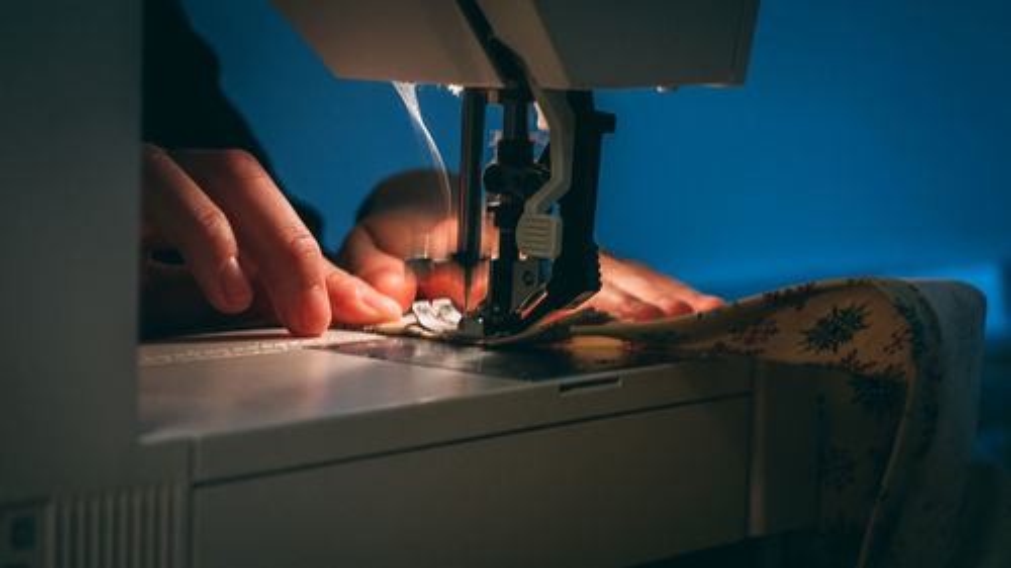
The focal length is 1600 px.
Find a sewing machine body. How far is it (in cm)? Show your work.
Pixel: (468, 453)
Endpoints: (146, 441), (813, 459)
Span in the image = √((813 - 146)² + (459 - 441)²) = 667 px
Real span ≈ 18.0 cm
Distance = focal length · real span / span in the image = 1600 · 18.0 / 667 = 43.2 cm
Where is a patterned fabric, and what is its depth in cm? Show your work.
Pixel: (850, 405)
Endpoints: (583, 312), (959, 502)
Span in the image = √((959 - 583)² + (502 - 312)²) = 421 px
Real span ≈ 12.3 cm
Distance = focal length · real span / span in the image = 1600 · 12.3 / 421 = 46.7 cm
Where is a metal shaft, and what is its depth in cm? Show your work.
Pixel: (470, 188)
Endpoints: (466, 312), (474, 89)
Span in the image = √((474 - 466)² + (312 - 89)²) = 223 px
Real span ≈ 7.0 cm
Distance = focal length · real span / span in the image = 1600 · 7.0 / 223 = 50.2 cm
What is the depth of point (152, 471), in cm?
37.2
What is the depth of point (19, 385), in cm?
35.6
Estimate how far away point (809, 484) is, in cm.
50.7
